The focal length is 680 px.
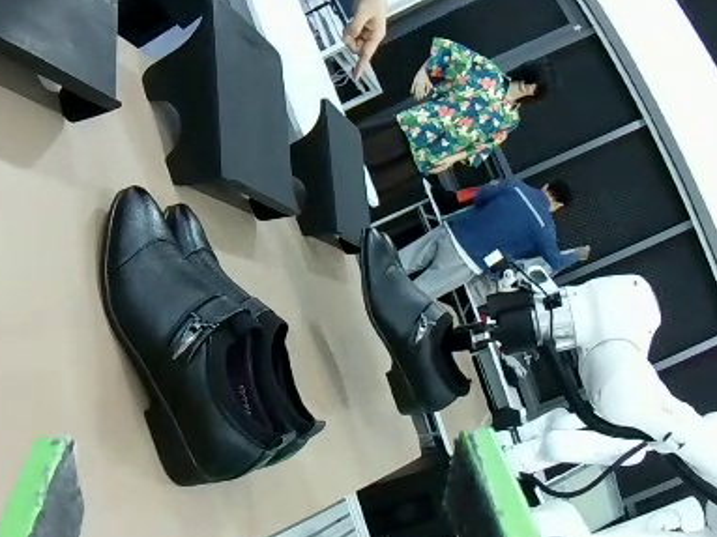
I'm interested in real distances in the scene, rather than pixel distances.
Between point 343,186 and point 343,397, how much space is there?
393 mm

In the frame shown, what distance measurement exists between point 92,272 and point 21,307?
3.94 inches

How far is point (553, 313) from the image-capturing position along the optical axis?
93.5 centimetres

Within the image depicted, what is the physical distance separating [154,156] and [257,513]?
393 mm

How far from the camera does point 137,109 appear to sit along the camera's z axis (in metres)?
0.716

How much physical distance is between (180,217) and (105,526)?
12.35 inches

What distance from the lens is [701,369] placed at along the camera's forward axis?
13.719 feet

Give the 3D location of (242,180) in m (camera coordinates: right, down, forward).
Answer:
(-0.132, -0.101, 0.766)

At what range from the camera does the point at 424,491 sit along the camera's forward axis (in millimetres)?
2463

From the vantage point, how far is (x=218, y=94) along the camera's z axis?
0.732 m

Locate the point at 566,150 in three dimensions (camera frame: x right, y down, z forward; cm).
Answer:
(144.6, -80.0, 450.4)

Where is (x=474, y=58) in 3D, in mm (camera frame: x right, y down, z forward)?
(634, -1102, 3460)

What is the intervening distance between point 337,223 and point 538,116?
3.812 metres

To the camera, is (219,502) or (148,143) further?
(148,143)

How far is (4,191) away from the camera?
1.499ft

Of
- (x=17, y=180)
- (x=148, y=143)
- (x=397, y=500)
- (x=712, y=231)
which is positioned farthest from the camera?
(x=712, y=231)

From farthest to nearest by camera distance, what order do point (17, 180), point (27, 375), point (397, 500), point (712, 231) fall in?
1. point (712, 231)
2. point (397, 500)
3. point (17, 180)
4. point (27, 375)

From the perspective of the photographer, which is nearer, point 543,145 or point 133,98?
point 133,98

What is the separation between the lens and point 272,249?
0.942m

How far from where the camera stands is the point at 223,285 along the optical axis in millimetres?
580

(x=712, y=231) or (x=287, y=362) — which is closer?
(x=287, y=362)

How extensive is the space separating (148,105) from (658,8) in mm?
4331

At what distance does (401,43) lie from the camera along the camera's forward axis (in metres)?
4.842
